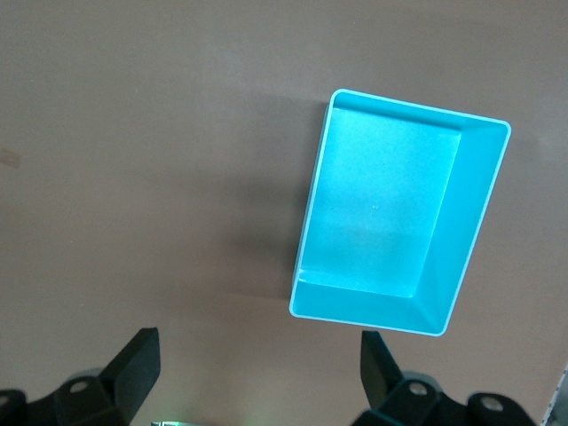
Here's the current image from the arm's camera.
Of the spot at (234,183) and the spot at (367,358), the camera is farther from the spot at (234,183).
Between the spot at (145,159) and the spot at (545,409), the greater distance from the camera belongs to the spot at (545,409).
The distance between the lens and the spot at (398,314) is 557 mm.
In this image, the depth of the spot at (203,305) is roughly 602 mm.
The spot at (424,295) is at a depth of 582 mm.
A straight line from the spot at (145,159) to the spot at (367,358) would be 495 mm long.
